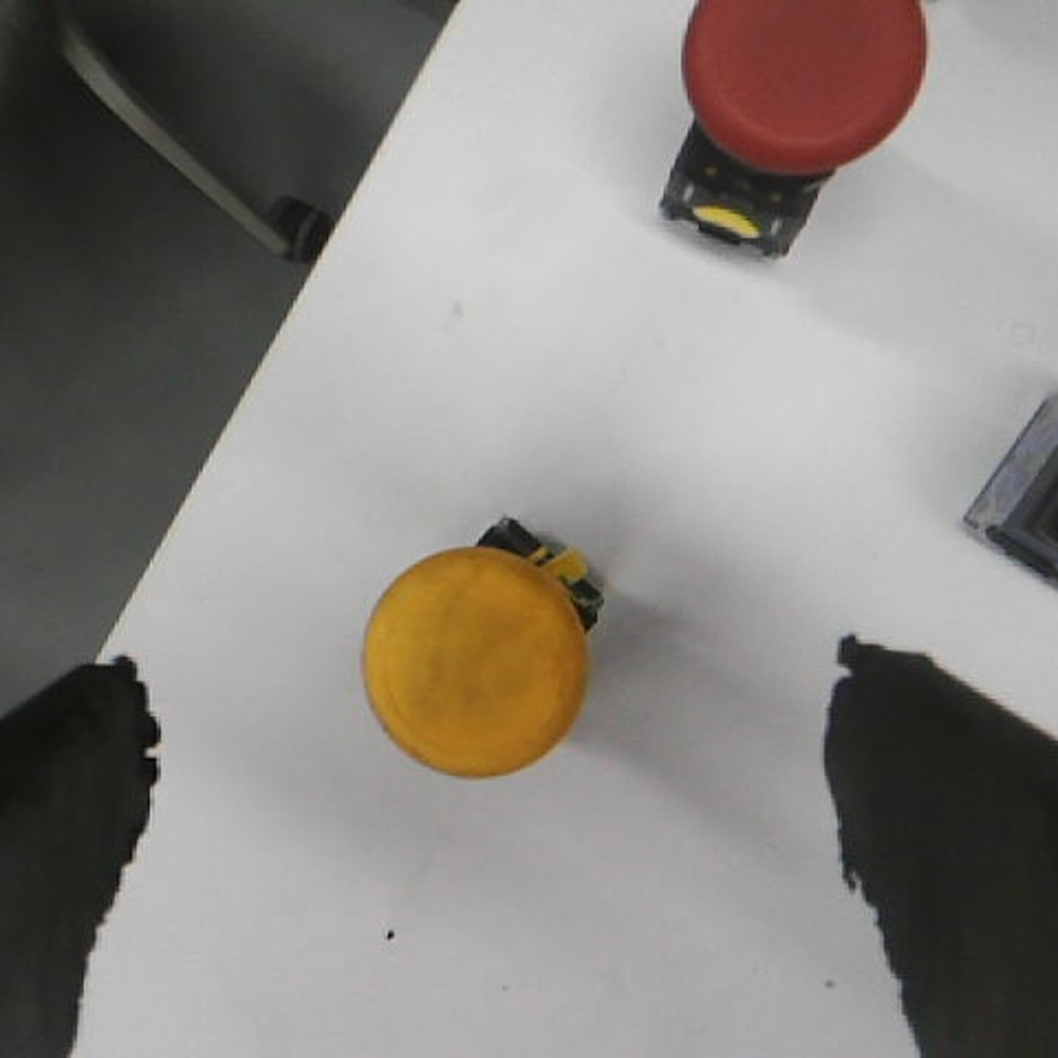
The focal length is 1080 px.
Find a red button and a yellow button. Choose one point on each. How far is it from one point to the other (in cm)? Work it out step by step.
Red button: at (796, 82), depth ≈ 17.3 cm
Yellow button: at (477, 644), depth ≈ 17.9 cm
Gap in the image plane ≈ 10.4 cm
Depth gap = 17.9 - 17.3 = 0.6 cm
Straight-line distance = √(gap in the image plane² + depth gap²) = √(10.4² + 0.6²) = 10.4 cm
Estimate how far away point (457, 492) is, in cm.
25.5
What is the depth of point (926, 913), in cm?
9.7
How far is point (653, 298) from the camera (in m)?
0.250
